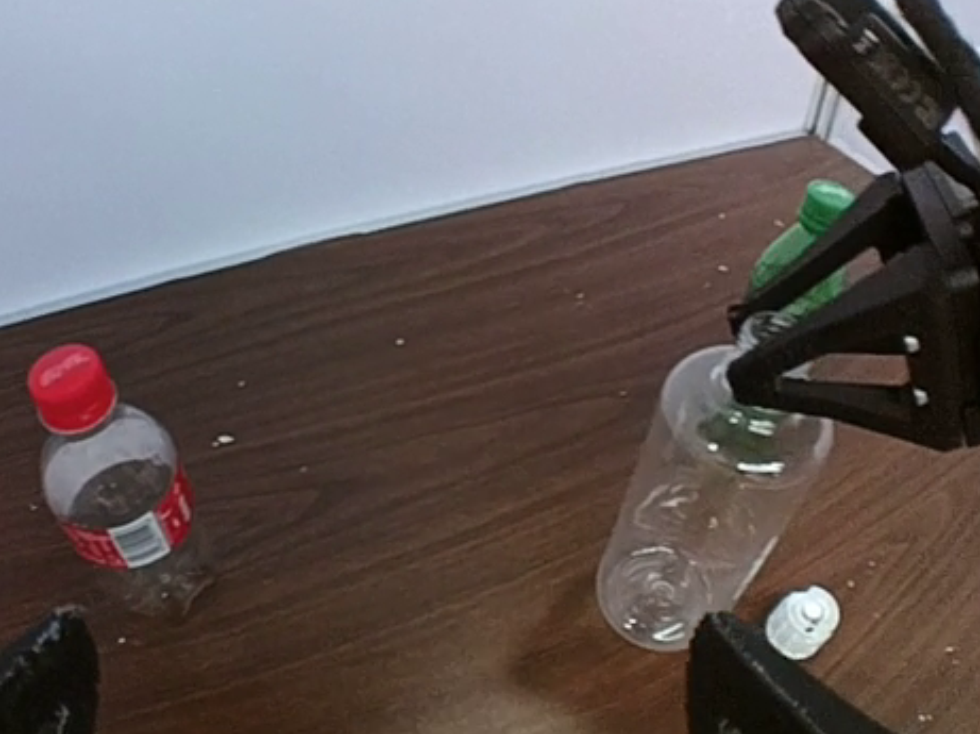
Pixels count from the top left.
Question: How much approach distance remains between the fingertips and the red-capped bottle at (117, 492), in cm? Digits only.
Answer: 14.3

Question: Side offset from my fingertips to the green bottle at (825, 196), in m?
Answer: right 0.233

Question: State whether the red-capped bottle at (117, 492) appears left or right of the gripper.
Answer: left

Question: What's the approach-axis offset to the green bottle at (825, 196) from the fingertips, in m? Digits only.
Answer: 0.263

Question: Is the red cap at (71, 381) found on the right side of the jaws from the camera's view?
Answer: No.

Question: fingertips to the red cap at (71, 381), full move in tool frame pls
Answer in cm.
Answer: left 11.7; down 4.4; forward 14.4

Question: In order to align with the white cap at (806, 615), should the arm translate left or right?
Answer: right

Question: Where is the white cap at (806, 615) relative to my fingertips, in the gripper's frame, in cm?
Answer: right 20.7; down 17.8; forward 13.5

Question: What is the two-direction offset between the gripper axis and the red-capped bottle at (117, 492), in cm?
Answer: left 10.8; down 9.5

